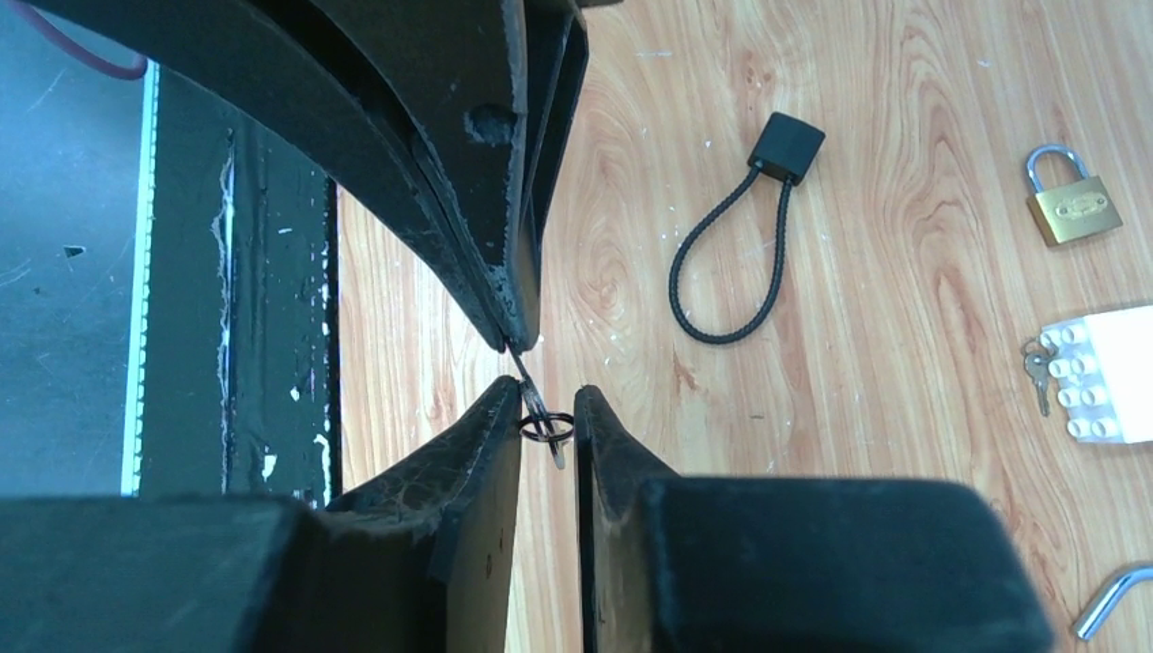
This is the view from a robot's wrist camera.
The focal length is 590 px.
The estimated width of the small brass padlock near (1074, 211) is 40 mm.
